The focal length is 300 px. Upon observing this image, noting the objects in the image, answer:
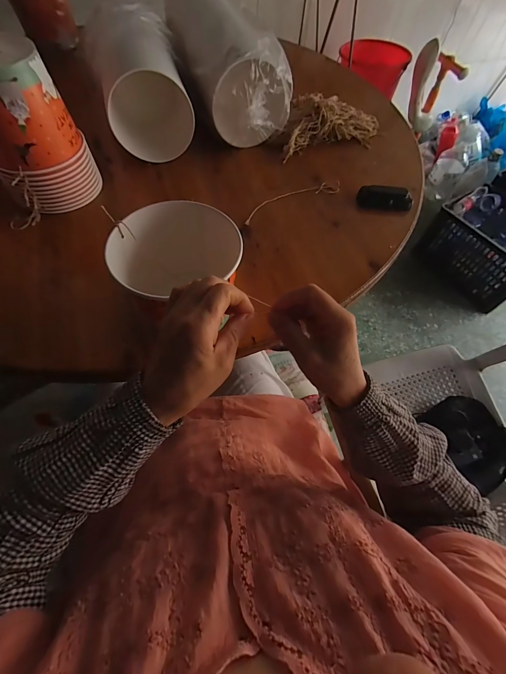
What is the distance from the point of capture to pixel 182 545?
0.256 m

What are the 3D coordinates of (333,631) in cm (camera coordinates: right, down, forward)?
(5.2, 18.9, 19.3)

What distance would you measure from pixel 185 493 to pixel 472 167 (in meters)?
2.082

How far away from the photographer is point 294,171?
0.677 m

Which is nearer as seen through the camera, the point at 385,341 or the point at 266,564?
the point at 266,564

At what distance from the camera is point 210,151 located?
695mm

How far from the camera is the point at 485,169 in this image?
4.886ft

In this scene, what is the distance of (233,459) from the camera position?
381mm

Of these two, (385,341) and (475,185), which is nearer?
(385,341)

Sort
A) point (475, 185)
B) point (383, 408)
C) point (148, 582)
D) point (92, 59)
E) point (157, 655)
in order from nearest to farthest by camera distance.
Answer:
point (157, 655) → point (148, 582) → point (383, 408) → point (92, 59) → point (475, 185)

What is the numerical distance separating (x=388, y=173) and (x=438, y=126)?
1594mm

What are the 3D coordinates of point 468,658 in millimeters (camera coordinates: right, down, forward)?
(126, 187, 175)

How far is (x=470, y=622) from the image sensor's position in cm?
19.5

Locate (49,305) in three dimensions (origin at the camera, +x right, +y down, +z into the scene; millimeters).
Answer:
(-325, -51, 481)

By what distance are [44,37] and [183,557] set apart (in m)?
1.346

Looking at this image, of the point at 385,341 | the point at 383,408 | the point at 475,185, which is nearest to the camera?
the point at 383,408

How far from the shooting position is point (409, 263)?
1.625m

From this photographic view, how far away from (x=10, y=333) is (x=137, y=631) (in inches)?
16.93

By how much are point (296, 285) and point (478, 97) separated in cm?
254.9

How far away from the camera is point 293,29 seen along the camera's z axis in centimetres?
133.8

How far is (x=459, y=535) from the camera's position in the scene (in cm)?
27.9

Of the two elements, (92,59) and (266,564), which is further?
(92,59)

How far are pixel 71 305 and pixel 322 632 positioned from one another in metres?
0.503
